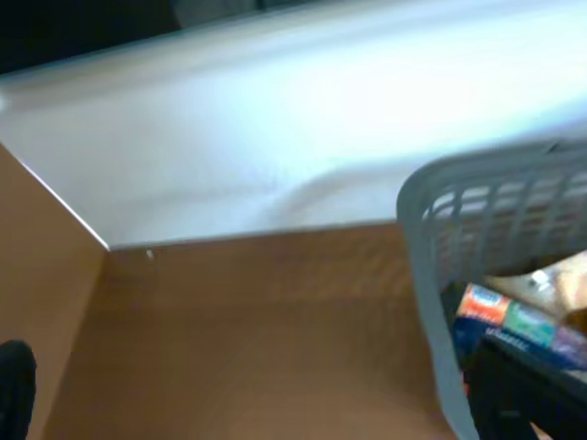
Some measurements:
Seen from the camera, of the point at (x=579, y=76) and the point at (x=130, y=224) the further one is the point at (x=130, y=224).
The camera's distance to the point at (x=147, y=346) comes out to 69.2 centimetres.
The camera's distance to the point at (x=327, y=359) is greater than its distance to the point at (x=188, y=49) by 10.4 centimetres.
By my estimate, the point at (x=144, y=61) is 52.1 centimetres from the camera.
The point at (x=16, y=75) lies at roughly 55.5 centimetres from the camera.
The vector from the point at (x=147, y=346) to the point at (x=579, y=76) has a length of 75.8 centimetres.
